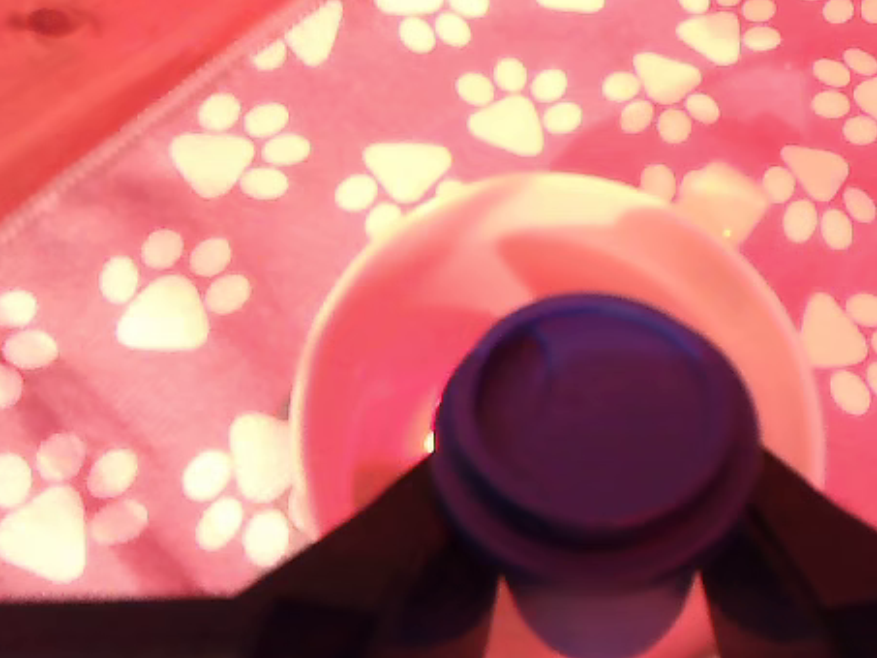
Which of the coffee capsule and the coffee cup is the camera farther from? The coffee cup
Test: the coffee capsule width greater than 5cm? No
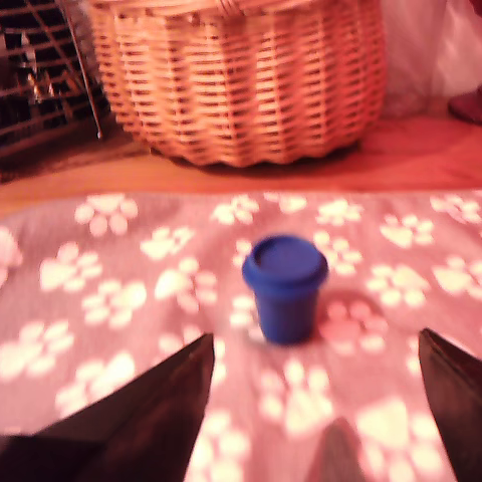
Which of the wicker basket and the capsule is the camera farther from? The wicker basket
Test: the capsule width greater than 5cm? No
